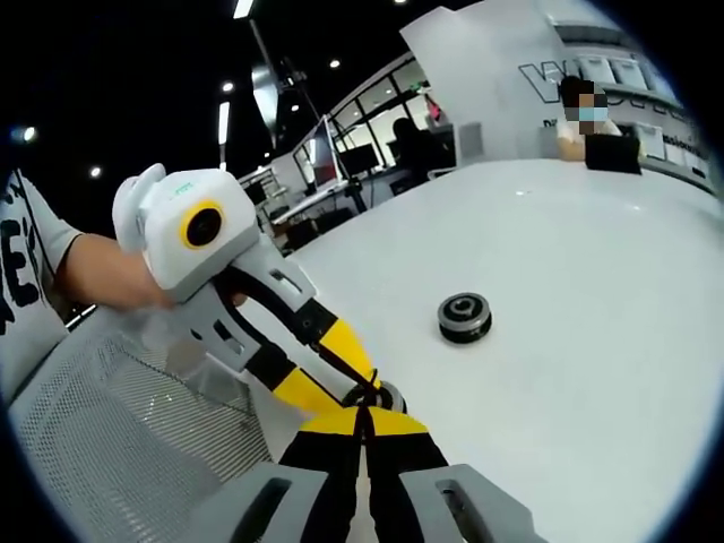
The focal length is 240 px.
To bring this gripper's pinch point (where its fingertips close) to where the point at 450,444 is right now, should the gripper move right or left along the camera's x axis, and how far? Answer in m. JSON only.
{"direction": "right", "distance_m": 0.045}

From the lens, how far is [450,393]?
13.8 centimetres

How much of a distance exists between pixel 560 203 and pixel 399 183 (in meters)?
1.852

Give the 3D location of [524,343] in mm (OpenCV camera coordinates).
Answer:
(115, 38, 142)

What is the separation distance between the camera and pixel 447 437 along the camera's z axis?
0.113 meters

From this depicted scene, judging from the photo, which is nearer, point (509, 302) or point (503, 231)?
point (509, 302)

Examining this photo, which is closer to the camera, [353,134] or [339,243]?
[339,243]

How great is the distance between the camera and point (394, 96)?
8.854ft

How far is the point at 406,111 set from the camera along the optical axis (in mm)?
2766

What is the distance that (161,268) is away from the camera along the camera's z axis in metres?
0.092

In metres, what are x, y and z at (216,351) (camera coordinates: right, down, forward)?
(-0.086, 0.036, 0.118)

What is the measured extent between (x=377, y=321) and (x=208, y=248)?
16.8 centimetres

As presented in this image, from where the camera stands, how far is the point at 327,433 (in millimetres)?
75

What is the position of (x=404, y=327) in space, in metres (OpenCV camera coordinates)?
(0.037, 0.034, 0.212)

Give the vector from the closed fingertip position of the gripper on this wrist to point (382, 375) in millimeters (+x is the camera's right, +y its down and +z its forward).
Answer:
(11, 3, 49)

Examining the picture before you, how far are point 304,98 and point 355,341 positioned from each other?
90.9 cm

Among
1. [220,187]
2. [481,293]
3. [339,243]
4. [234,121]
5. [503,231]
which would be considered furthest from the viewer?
[234,121]

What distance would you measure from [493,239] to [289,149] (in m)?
5.217

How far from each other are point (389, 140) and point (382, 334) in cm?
393.7

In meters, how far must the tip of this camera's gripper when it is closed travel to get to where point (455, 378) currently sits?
0.061

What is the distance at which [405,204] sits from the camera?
64.3 centimetres

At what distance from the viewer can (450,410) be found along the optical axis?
127 mm

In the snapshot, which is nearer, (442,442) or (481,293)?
(442,442)

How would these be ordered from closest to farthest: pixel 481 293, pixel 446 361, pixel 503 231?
pixel 446 361 → pixel 481 293 → pixel 503 231

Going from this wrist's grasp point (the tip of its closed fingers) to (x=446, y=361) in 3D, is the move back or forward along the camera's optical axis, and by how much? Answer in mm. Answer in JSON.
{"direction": "forward", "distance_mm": 36}

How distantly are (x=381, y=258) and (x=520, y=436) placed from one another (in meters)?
0.310

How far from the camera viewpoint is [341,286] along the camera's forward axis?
1.102 ft
